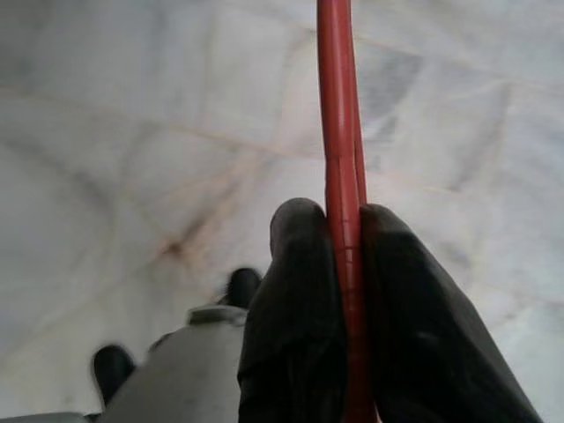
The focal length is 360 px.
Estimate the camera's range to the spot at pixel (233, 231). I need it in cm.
61.1 cm
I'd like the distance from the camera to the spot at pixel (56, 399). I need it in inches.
23.3 in
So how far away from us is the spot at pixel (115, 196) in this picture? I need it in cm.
63.2 cm
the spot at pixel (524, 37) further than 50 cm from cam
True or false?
true
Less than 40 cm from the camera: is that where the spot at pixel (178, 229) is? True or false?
false
